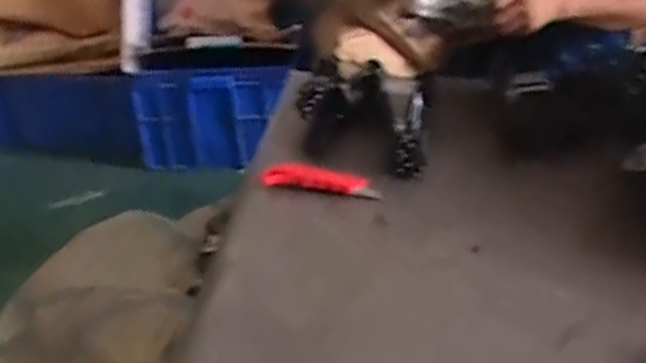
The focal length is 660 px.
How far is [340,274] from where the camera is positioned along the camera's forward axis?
783mm

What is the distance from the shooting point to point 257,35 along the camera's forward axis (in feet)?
6.235

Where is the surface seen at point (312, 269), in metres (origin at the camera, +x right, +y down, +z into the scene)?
(-0.013, 0.107, 0.806)

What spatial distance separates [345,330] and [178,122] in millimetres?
1402

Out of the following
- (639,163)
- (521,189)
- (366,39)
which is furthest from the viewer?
(366,39)

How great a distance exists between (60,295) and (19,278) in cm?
119.8

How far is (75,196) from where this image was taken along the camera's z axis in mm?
2028

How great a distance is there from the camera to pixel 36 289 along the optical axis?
107.8cm

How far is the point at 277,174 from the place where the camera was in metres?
0.840

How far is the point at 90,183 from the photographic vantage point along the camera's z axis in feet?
6.621

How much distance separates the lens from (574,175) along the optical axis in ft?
3.205

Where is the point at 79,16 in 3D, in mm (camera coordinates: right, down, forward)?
(-782, -532, 2117)

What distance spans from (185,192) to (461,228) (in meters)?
0.948

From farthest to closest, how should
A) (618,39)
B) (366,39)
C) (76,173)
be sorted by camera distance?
(76,173) > (366,39) > (618,39)

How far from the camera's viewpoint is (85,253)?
1032 millimetres

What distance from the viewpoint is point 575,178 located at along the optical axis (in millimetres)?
972

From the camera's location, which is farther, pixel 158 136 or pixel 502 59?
pixel 158 136

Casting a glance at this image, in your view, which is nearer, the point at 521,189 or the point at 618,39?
the point at 521,189

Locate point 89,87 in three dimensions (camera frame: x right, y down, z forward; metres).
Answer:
(-0.687, -0.277, 1.943)

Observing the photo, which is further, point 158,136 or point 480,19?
point 158,136

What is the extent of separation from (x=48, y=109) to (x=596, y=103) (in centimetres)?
158.2

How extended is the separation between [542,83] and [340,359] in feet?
1.711

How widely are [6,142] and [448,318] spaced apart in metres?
1.775
